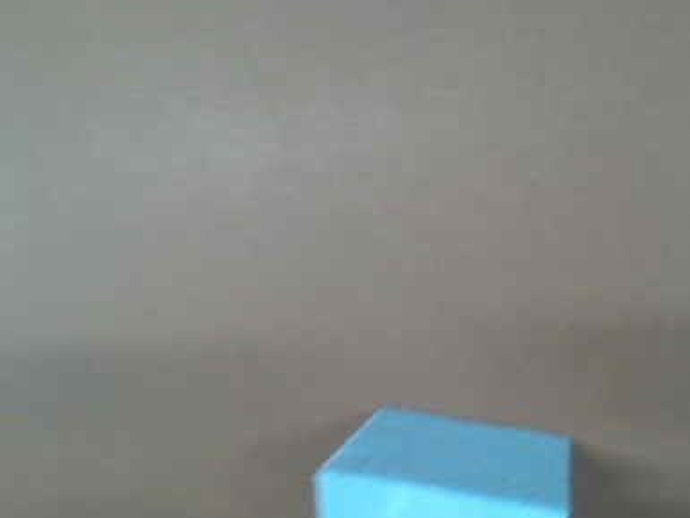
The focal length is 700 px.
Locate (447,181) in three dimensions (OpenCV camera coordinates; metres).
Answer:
(0.031, -0.023, 0.211)

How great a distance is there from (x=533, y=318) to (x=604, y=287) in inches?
0.88

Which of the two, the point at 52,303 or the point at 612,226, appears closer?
the point at 612,226

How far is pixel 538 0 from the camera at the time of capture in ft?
0.66

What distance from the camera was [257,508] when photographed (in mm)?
236

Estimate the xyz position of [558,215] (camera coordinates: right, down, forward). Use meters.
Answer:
(0.062, -0.012, 0.201)

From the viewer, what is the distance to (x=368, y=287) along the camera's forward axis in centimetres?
22.0

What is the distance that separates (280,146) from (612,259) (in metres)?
0.11

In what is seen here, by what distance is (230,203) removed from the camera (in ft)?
0.77

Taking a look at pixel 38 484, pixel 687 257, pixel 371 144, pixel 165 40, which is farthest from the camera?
pixel 38 484

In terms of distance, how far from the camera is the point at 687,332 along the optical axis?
191 mm

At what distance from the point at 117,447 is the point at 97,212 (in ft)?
0.28

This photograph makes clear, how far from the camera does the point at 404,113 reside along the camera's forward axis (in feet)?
0.70

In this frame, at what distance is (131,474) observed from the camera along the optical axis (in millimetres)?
251

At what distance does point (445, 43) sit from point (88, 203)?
13.4 centimetres

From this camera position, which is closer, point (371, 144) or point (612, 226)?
point (612, 226)

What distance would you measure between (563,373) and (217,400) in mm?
116

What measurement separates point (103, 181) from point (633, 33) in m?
0.18

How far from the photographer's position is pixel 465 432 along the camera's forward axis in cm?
20.3

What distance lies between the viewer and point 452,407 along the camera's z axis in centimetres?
21.3

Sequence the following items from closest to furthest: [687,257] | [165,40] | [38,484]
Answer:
[687,257], [165,40], [38,484]

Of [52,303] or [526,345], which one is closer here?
[526,345]

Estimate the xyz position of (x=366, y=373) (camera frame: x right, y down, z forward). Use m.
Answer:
(0.007, 0.037, 0.221)
